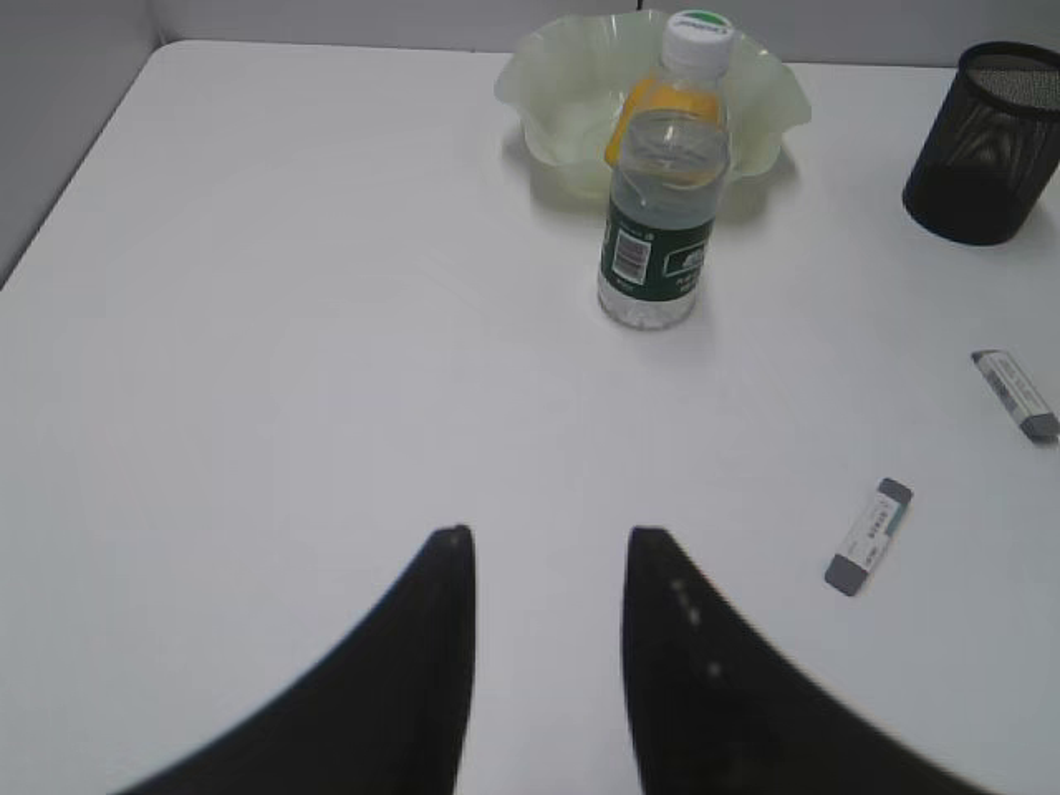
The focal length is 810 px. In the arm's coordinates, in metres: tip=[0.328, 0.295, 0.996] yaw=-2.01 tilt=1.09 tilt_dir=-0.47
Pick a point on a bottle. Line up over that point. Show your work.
Bottle: at (663, 217)
Going straight down, the gripper lands: below the picture
Gap right in the picture ≈ 0.073 m
Gap up in the picture ≈ 0.278 m
Picture right, in the arm's axes = (cos(yaw), sin(yaw)) = (cos(-2.01), sin(-2.01)) = (-0.425, -0.905)
Picture up, in the arm's axes = (-sin(yaw), cos(yaw)) = (0.905, -0.425)
Move = gap right × picture right + gap up × picture up = 0.073 × (-0.425, -0.905) + 0.278 × (0.905, -0.425) = (0.221, -0.184) m
New position = tip + move = (0.328, 0.295) + (0.221, -0.184) = (0.549, 0.111) m
Distance to move = √(0.221² + (-0.184)²) = 0.288 m
Lined up before the move (within 0.02 m)? 0.288 ≥ 0.02, so no
